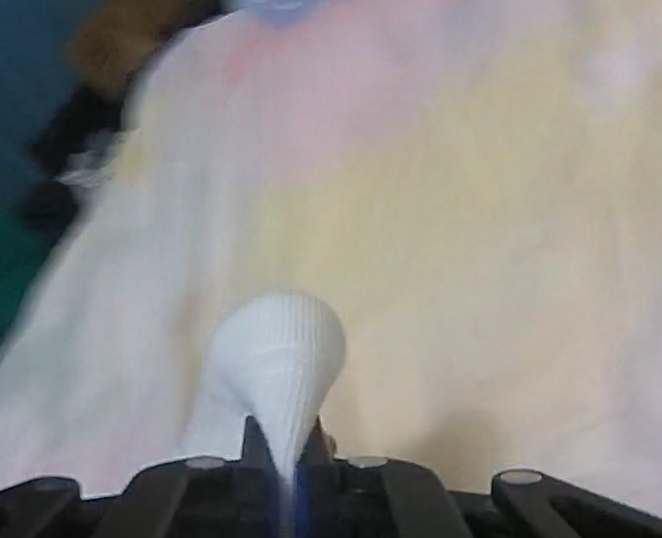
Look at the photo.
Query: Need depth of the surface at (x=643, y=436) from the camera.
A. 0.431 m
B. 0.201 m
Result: B
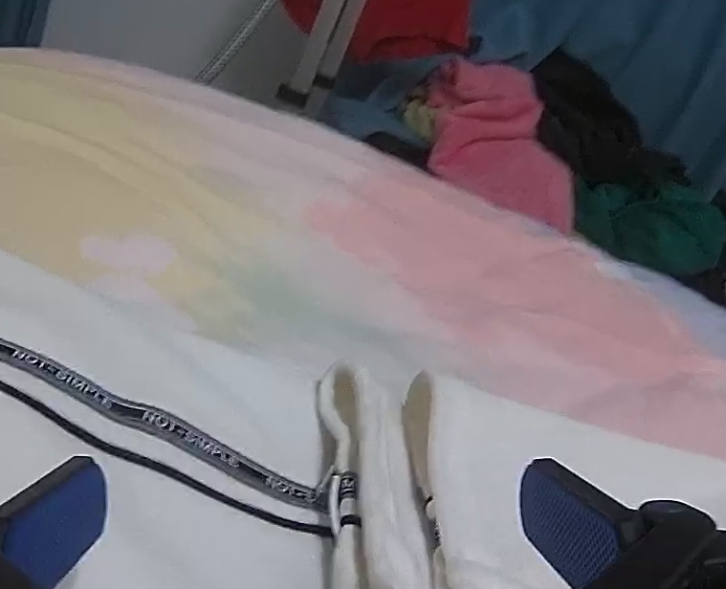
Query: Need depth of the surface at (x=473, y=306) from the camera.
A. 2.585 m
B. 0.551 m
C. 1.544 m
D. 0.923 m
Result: B
